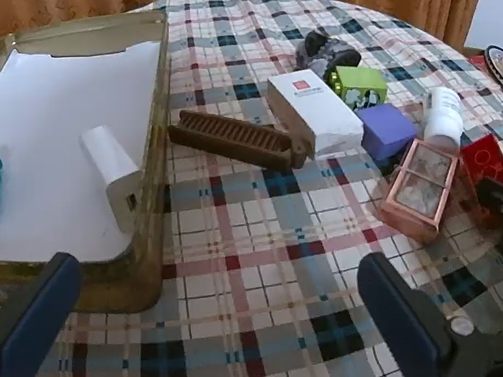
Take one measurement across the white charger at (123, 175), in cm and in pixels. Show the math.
Real size ~ 1.9 cm
Edges: (103, 184), (138, 169)
Size in pixels = sqrt((138 - 103)**2 + (184 - 169)**2) = 38 px
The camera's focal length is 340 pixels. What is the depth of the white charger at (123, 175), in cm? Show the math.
Depth = focal length * real size / size in pixels = 340 * 1.9 / 38 = 17.0 cm
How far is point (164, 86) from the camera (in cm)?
24.6
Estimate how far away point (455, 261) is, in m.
0.15
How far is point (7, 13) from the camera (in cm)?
60.2
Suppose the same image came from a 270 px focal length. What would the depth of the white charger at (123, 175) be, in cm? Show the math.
Depth = focal length * real size / size in pixels = 270 * 1.9 / 38 = 13.5 cm
